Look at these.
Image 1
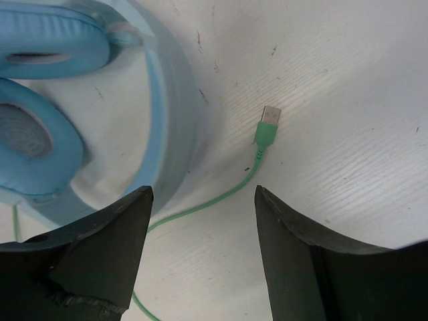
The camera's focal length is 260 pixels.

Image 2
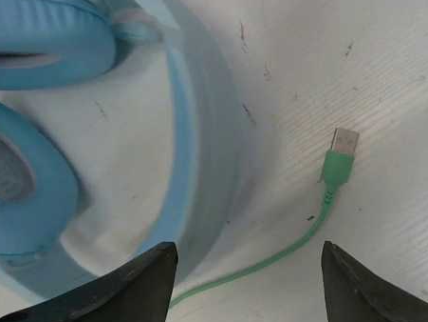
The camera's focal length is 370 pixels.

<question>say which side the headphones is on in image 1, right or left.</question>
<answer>left</answer>
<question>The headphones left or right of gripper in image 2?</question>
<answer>left</answer>
